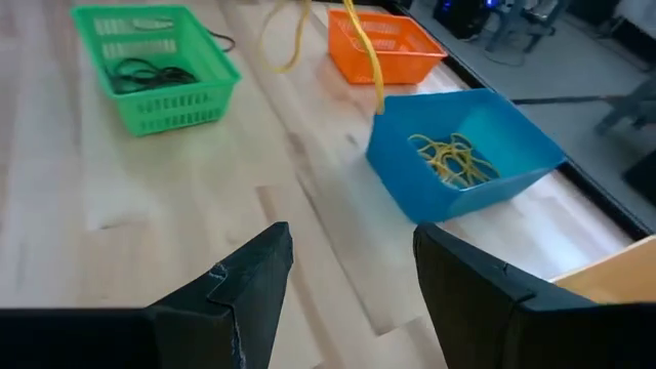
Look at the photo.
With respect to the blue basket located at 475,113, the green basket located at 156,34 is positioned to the left in the frame.
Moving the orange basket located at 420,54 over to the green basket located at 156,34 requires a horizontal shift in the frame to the left.
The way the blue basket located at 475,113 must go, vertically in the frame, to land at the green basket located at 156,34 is up.
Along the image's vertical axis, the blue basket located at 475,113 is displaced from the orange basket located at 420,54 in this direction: down.
